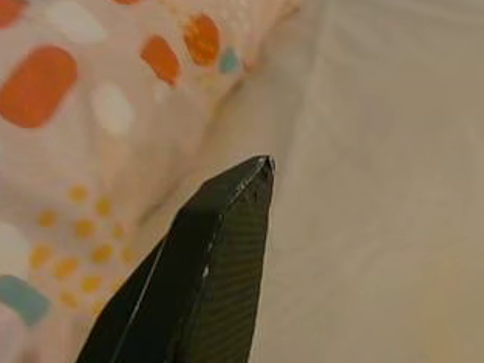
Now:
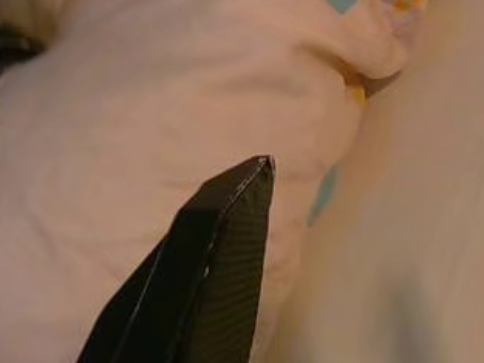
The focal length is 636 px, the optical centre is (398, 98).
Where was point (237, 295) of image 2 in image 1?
on the gripper
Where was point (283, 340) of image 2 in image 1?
out of view
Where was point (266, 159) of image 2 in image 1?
on the gripper
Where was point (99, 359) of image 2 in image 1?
on the gripper
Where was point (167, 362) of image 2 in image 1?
on the gripper
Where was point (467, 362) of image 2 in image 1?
out of view
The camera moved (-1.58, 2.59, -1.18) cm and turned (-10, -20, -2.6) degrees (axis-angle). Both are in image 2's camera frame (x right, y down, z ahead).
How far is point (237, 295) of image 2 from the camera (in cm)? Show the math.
Match in image 1: it moves with the camera, so can't triangulate
Depth by eye ≈ 8.9 cm
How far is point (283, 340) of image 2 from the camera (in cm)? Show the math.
Match in image 1: out of view, so can't triangulate
Depth by eye ≈ 24.4 cm
